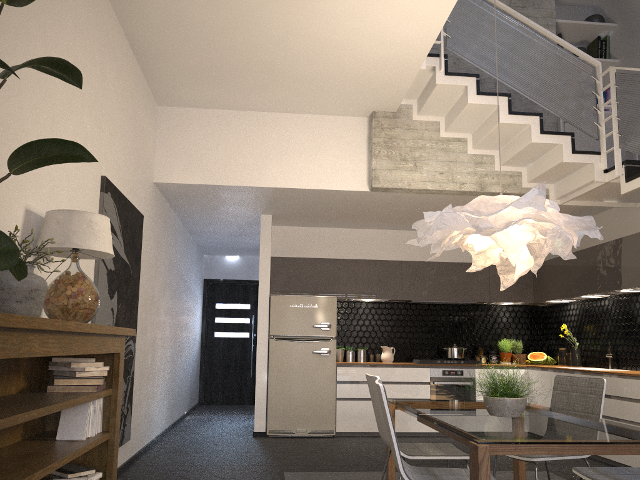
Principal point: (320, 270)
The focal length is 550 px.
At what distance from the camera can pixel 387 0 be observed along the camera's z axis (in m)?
3.96

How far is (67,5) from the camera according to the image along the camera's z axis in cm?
321

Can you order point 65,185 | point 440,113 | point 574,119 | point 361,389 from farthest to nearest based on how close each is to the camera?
point 361,389 > point 440,113 > point 574,119 > point 65,185

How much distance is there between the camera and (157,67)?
4.97 meters

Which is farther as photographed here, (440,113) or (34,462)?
(440,113)

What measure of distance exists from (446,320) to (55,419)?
566 cm

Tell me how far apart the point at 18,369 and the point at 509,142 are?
482cm

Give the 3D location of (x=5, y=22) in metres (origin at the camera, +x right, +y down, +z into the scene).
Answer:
(-1.42, -1.11, 2.49)

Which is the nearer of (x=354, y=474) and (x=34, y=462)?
(x=34, y=462)

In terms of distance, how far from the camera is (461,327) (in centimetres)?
768

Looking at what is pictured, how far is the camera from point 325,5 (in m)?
4.02

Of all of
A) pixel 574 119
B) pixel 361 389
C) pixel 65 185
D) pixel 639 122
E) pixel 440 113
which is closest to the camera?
pixel 65 185

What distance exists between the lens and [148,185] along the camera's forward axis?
5453mm

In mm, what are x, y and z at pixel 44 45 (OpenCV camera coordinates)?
(-1452, -1187, 2918)

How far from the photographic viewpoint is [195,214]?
7030 millimetres

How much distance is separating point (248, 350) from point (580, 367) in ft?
18.8

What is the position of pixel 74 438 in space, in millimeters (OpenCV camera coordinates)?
(-1198, 818, 2695)

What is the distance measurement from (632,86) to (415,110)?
2015 millimetres

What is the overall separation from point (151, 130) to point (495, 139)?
11.3ft

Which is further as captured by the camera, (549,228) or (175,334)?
(175,334)

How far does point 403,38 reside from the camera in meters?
4.44

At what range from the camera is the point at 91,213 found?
2830 mm

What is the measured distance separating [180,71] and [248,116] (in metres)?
0.98
